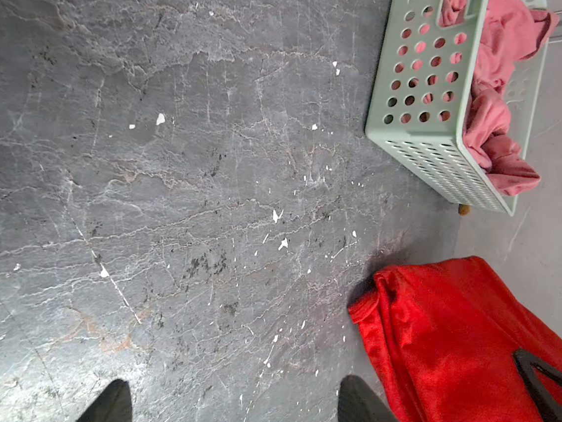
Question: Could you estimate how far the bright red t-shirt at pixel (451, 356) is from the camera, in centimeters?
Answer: 35.6

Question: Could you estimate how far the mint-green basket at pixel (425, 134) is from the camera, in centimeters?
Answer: 29.2

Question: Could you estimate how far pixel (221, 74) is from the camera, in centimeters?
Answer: 19.4

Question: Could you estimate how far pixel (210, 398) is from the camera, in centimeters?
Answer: 22.2

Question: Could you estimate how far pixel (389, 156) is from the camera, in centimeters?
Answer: 38.5

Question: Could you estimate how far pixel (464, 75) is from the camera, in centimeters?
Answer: 27.8

